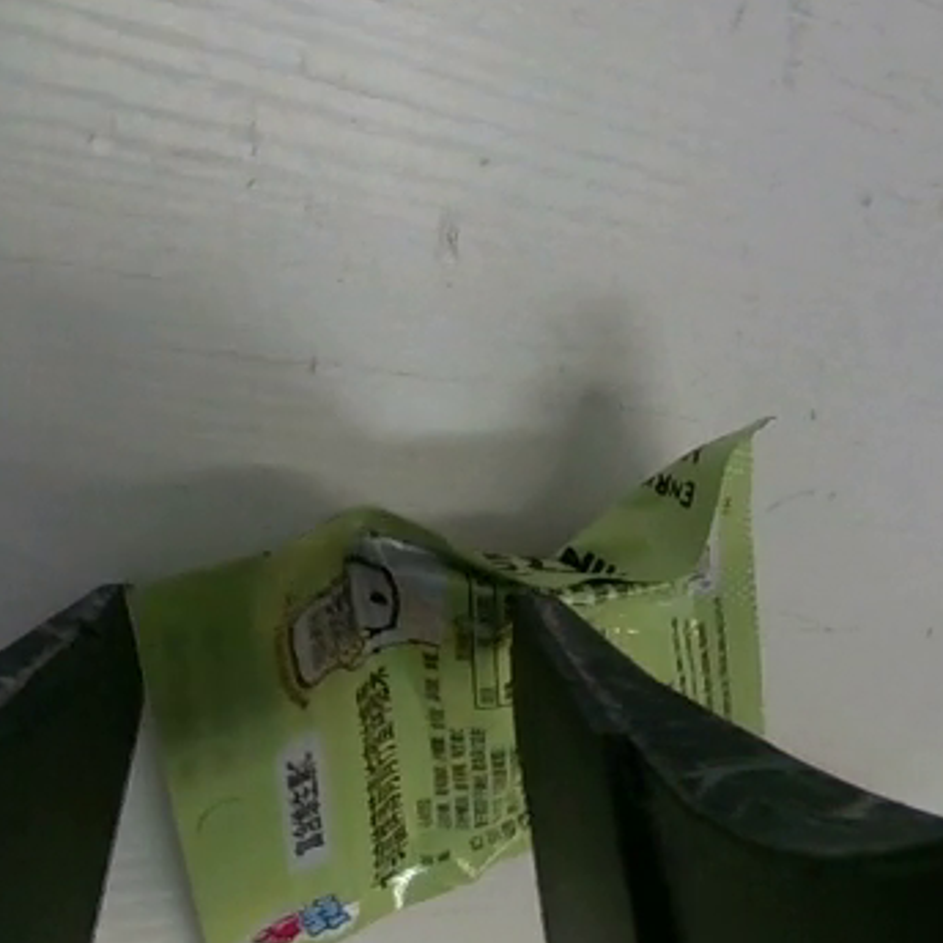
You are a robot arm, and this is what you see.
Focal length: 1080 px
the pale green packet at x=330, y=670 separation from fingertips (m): 0.008
